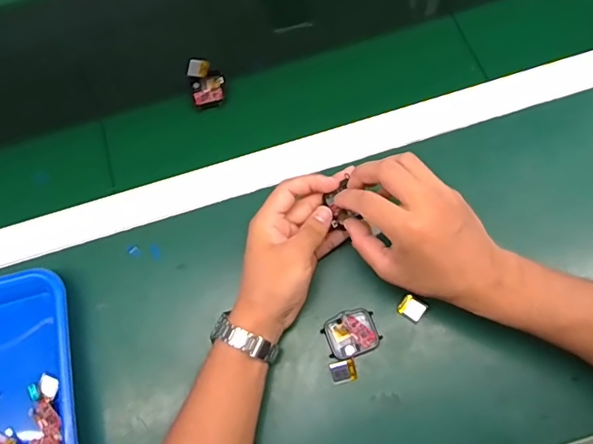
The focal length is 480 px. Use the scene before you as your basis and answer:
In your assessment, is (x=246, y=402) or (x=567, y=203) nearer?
(x=246, y=402)

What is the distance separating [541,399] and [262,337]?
9.40 inches

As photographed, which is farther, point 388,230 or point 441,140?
point 441,140

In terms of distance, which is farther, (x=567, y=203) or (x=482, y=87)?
(x=482, y=87)

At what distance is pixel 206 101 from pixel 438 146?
0.247 metres

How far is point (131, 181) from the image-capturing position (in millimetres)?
497

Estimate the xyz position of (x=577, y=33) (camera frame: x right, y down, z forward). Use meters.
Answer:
(0.359, -0.241, 0.611)

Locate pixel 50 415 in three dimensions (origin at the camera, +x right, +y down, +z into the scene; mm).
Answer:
(-212, 168, 414)

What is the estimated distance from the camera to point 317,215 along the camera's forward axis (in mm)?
409

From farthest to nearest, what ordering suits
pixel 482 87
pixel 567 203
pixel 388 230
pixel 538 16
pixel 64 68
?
pixel 538 16
pixel 64 68
pixel 482 87
pixel 567 203
pixel 388 230

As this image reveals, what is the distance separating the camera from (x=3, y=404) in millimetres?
428

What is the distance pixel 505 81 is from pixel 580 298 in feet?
0.819

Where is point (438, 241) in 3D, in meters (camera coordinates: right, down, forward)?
(0.102, 0.014, 0.343)

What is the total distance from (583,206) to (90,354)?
0.475 m

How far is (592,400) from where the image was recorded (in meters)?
0.391

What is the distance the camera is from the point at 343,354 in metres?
0.417

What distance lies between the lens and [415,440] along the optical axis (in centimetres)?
40.1

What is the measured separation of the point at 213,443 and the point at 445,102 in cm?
39.2

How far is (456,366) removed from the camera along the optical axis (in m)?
0.415

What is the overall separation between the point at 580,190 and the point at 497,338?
168 millimetres

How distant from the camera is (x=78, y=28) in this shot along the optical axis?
22.83 inches

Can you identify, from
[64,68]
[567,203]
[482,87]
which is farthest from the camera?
[64,68]

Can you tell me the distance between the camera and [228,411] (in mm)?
364
